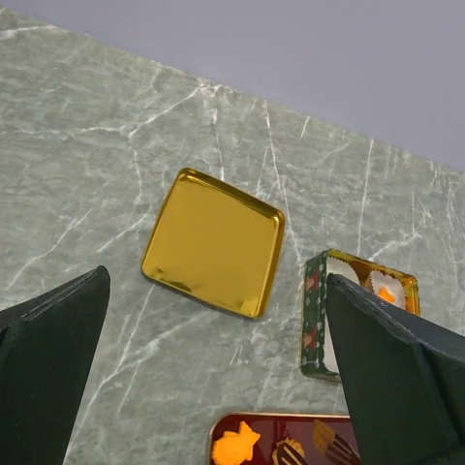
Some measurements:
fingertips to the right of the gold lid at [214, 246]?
Yes.

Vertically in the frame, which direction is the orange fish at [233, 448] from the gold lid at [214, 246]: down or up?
Down.

